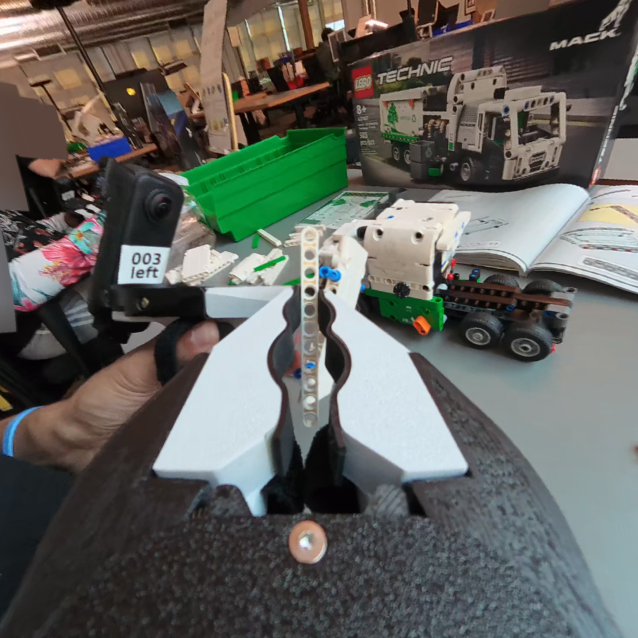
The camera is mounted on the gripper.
Behind the spot at pixel (181, 422), at a greater camera distance, sits the spot at pixel (414, 229), by 16.3 cm.
Behind the spot at pixel (58, 438), at a greater camera distance, sits the spot at pixel (422, 208), by 5.7 cm.
Behind the spot at pixel (491, 482), at a greater camera distance, sits the spot at pixel (621, 446), by 12.3 cm.
The distance between the camera and the spot at pixel (384, 216) comes out to 26.4 cm.
In the real scene, the spot at pixel (422, 208) and the spot at pixel (414, 229) are separated by 3.7 cm, point to point.
